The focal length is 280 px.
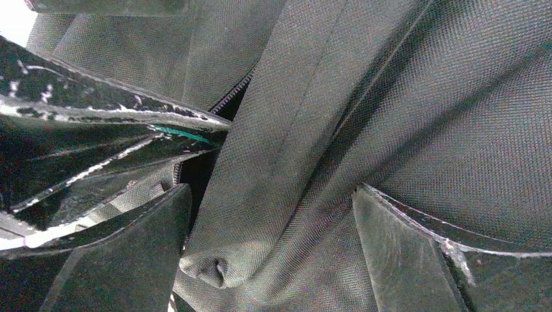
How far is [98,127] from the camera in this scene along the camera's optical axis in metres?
0.09

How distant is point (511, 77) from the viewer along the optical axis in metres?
0.11

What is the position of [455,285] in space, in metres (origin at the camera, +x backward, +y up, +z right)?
(-0.065, -0.030, 0.042)

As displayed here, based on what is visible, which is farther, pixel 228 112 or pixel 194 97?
pixel 194 97

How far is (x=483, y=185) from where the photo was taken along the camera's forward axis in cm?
11.4

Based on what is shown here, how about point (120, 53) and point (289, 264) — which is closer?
point (289, 264)

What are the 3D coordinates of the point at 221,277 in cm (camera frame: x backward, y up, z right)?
(-14.6, -6.3, -2.7)

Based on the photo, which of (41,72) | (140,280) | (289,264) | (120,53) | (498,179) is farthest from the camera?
(120,53)

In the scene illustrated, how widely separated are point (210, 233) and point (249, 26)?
10.6 centimetres

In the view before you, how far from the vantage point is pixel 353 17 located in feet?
0.33

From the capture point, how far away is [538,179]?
106mm

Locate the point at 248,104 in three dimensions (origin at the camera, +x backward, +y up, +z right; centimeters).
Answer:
(-11.0, 2.1, -1.0)

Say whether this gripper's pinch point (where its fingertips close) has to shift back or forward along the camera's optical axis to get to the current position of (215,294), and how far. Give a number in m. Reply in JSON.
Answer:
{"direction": "forward", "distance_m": 0.035}

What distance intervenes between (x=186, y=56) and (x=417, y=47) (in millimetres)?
138

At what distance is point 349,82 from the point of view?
0.11 metres

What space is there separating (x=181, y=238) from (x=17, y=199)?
2.48 inches

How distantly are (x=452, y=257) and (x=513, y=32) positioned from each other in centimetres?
8.8

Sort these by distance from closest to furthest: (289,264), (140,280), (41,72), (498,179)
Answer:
(41,72), (140,280), (498,179), (289,264)

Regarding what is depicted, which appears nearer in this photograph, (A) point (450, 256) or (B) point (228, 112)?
(A) point (450, 256)

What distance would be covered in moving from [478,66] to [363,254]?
0.317 feet

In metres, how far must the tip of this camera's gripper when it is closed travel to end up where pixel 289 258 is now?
0.04

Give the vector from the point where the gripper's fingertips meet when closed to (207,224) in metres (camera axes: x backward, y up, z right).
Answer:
(0.025, -0.013, -0.028)

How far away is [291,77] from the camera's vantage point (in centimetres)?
10.7

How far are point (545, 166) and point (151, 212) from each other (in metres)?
0.15

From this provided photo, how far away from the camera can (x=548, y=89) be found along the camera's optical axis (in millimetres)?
103

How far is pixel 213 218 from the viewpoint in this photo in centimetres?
12.4

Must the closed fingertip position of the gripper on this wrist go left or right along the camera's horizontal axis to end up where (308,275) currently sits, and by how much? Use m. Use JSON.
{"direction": "right", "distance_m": 0.021}
